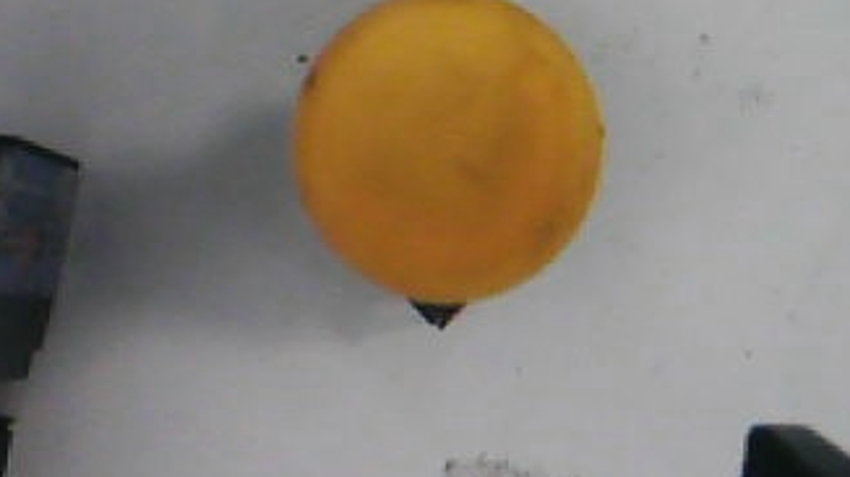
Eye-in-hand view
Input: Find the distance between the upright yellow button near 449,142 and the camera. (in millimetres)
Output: about 153 millimetres
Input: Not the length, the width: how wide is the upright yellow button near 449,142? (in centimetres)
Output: about 3.8 centimetres
